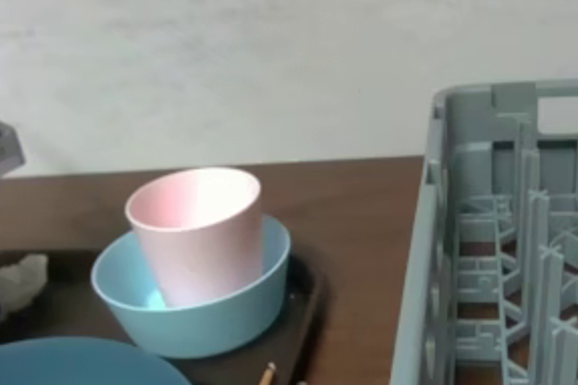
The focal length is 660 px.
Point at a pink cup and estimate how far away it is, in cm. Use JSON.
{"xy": [218, 228], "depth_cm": 34.3}
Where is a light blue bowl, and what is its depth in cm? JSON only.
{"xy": [190, 331], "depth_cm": 36.0}
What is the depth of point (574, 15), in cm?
53.9
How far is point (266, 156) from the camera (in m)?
0.63
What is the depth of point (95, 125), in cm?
63.0
